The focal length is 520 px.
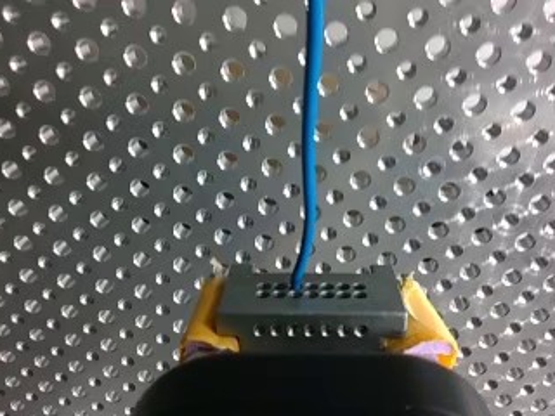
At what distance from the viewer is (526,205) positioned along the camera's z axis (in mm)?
229

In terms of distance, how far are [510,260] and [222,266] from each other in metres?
0.140

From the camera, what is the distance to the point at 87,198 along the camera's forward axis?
0.831 feet

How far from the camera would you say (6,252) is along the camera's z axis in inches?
10.80

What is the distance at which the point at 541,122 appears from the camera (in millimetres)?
212

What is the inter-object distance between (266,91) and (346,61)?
35mm

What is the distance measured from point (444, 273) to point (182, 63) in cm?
15.4

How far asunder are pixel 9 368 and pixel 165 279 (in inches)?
4.70

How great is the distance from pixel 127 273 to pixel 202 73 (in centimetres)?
11.6

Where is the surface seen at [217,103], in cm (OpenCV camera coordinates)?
(-2.5, -4.5, 22.5)

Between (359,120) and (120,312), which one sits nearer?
(359,120)

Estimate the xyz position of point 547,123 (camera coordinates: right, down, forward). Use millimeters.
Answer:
(112, -35, 213)

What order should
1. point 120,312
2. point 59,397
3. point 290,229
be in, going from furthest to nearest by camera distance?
point 59,397
point 120,312
point 290,229

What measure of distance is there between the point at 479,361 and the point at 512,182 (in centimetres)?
10.5

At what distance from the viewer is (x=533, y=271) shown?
244mm

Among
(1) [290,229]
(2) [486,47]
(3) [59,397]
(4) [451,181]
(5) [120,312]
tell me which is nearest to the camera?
(2) [486,47]

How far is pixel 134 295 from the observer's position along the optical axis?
0.909ft

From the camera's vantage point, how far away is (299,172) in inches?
9.23

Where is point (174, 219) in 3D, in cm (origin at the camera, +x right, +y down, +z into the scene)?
(-4.9, 0.5, 25.3)

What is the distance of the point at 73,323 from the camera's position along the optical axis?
0.953 ft

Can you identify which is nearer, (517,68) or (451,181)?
(517,68)

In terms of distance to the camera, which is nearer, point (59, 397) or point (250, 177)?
point (250, 177)

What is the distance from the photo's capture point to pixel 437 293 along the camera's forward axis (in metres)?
0.256
